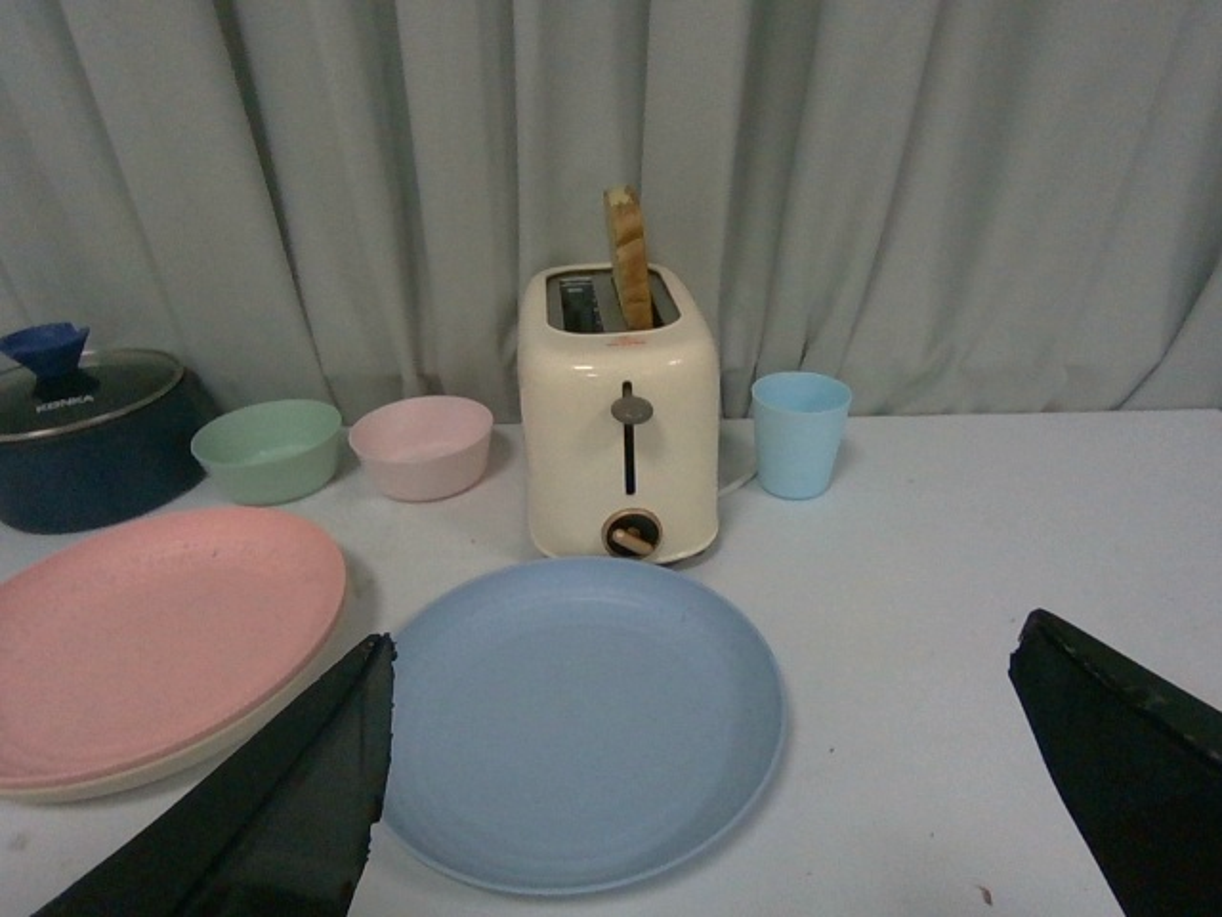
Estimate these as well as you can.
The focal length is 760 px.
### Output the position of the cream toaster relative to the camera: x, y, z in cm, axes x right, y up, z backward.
(0.6, 3.6, -44.7)

